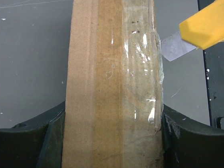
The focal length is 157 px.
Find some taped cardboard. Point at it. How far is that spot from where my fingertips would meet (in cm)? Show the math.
Where the fingertips would meet: pixel (112, 97), depth: about 14.9 cm
Taped cardboard: pixel (109, 81), depth: about 9.8 cm
Ahead = object depth - fingertip depth = 9.8 - 14.9 = -5.1 cm
Right of the fingertips: about -0.2 cm
Down from the fingertips: about -1.7 cm
Total distance = sqrt(ahead^2 + right^2 + down^2) = sqrt((-5.1)^2 + (-0.2)^2 + (-1.7)^2) = 5.4 cm
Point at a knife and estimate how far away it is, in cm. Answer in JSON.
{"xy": [213, 21], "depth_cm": 11.0}
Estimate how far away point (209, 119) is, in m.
0.30
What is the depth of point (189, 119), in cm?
8.4
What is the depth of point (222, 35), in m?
0.11
